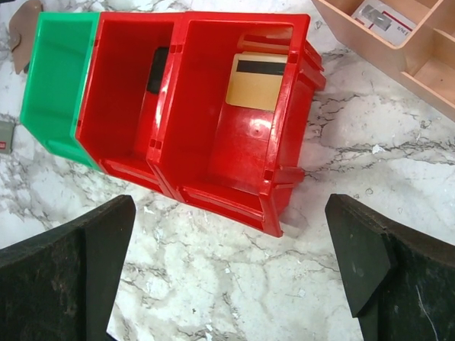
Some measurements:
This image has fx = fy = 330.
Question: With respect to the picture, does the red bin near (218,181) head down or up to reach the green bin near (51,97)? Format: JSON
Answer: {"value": "up"}

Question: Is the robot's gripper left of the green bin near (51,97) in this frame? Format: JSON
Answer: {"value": false}

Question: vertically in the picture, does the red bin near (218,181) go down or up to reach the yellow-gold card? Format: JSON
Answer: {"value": "up"}

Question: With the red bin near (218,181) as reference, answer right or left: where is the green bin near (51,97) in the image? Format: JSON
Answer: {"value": "left"}

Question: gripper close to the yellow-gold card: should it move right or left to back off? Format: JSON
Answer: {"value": "left"}

